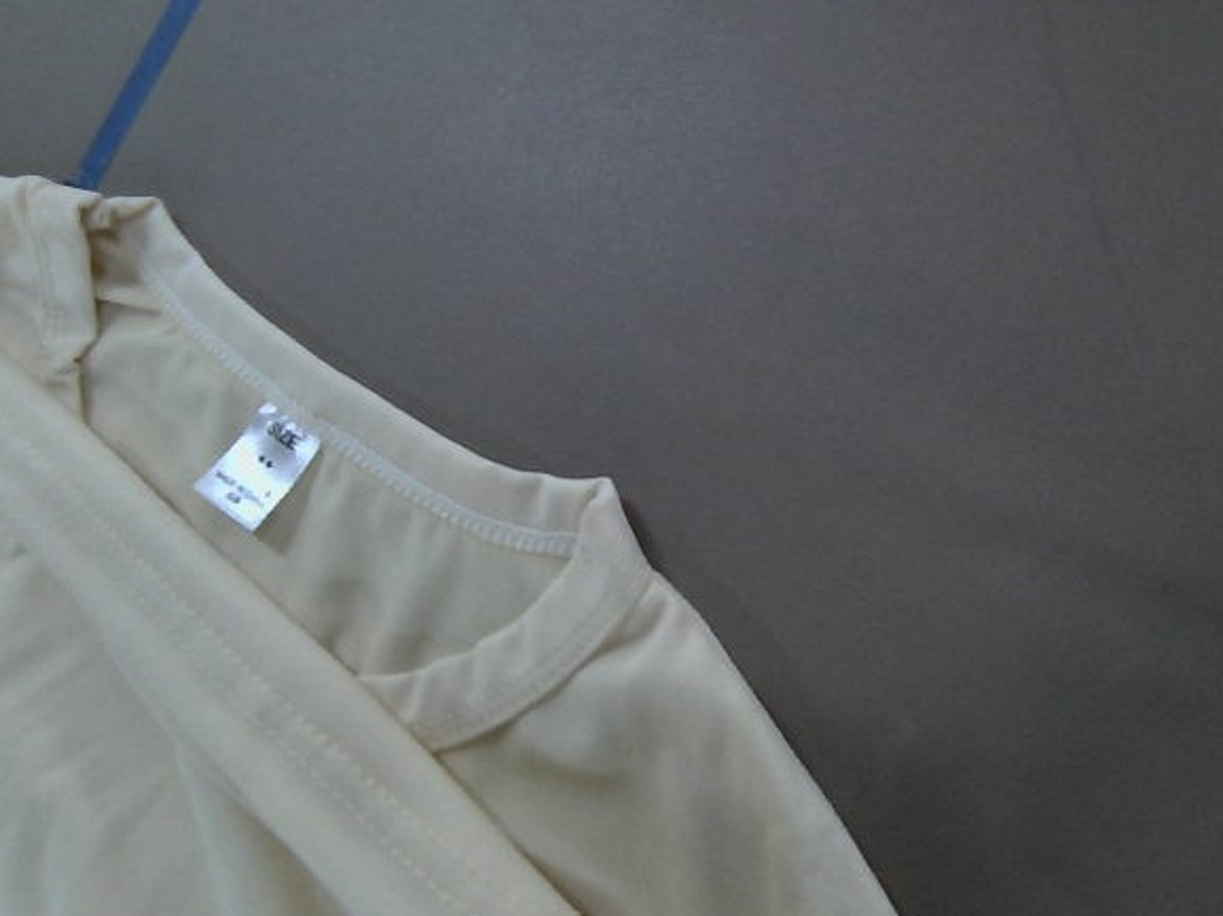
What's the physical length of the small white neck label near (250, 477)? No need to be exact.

3 centimetres.

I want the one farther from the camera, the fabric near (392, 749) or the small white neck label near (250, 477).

The small white neck label.

